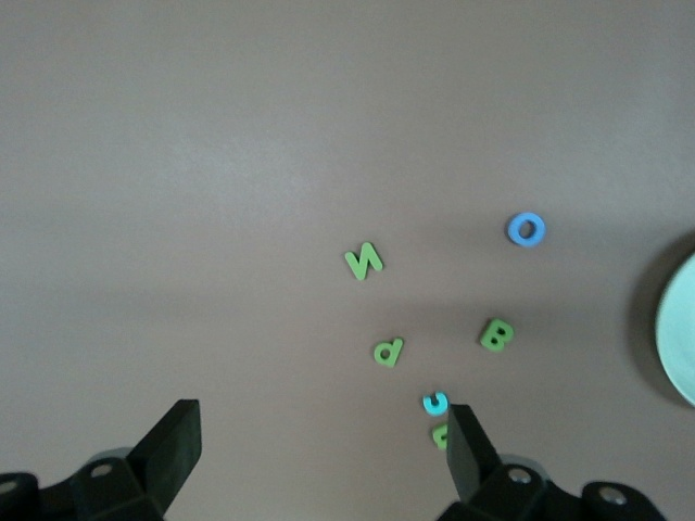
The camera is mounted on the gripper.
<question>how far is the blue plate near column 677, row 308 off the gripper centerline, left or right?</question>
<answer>33.0 cm to the right</answer>
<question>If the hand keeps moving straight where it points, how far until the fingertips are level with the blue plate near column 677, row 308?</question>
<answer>24.7 cm</answer>
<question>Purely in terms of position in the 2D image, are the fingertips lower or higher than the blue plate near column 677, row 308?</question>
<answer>lower</answer>
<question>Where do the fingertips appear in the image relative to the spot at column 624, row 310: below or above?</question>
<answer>below</answer>
